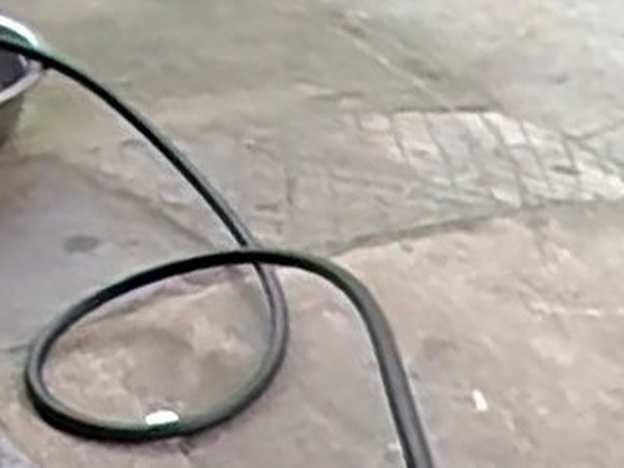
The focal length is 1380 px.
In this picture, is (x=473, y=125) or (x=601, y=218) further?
(x=473, y=125)

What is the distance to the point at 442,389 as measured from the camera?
114.6 cm

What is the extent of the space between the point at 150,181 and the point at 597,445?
55.5cm

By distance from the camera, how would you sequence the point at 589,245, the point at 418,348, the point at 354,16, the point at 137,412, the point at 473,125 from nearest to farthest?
the point at 137,412 < the point at 418,348 < the point at 589,245 < the point at 473,125 < the point at 354,16

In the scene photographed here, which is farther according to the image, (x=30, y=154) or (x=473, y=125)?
(x=473, y=125)

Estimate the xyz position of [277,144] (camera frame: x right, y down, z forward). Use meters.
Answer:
(-0.039, -0.098, 1.517)

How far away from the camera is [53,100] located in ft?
4.69

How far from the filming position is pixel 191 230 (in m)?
1.35

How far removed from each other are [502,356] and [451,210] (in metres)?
0.26

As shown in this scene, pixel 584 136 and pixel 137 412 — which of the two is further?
pixel 584 136

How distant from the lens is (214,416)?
107.8 cm

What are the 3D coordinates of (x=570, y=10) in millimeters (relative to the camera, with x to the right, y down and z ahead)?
(395, -342, 2167)

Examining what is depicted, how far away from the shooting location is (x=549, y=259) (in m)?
1.40

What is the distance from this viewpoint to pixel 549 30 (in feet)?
6.96

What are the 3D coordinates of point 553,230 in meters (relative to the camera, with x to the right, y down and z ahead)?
(0.255, -0.004, 1.485)

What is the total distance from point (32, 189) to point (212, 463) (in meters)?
0.43

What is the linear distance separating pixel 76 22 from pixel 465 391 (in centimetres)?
89.7

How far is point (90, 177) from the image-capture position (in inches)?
56.74

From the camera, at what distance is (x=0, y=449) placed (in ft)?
3.31

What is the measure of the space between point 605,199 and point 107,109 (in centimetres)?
60.6

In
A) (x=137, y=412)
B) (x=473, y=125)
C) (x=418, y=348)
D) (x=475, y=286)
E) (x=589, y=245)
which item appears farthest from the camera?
(x=473, y=125)

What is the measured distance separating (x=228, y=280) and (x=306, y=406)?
20.0 centimetres

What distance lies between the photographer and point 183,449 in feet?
3.38
